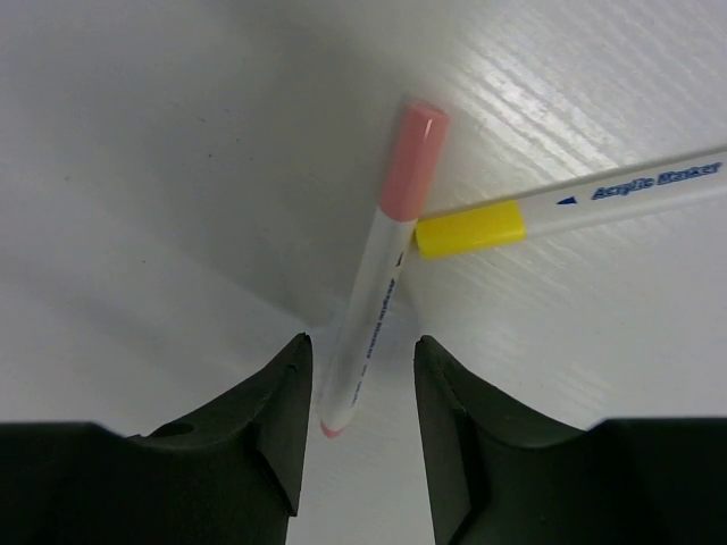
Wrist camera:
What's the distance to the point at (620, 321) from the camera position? Estimated at 14.9 centimetres.
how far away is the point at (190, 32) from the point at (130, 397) Roughly 13.9 centimetres.
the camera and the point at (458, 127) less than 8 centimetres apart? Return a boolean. False
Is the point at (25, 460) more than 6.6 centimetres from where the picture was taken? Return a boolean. False
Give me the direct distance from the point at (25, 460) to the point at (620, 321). Estimated: 16.0 centimetres.
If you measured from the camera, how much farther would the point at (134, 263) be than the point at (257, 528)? About 7.8 centimetres.
